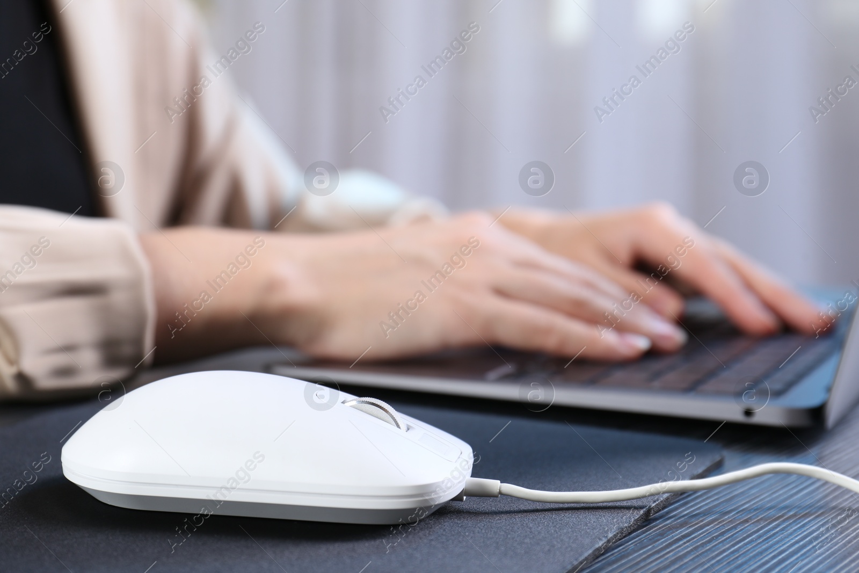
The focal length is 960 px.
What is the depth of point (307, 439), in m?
0.245
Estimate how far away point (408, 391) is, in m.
0.350
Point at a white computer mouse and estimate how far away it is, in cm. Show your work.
Pixel: (264, 454)
Edges: (68, 440), (470, 464)
Apparent span = sqrt((470 - 68)^2 + (464 - 440)^2) = 403 px
Actual span: about 10.3 cm
Distance = focal length * actual span / apparent span = 960 * 10.3 / 403 = 24.5 cm
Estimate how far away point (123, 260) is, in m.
0.345
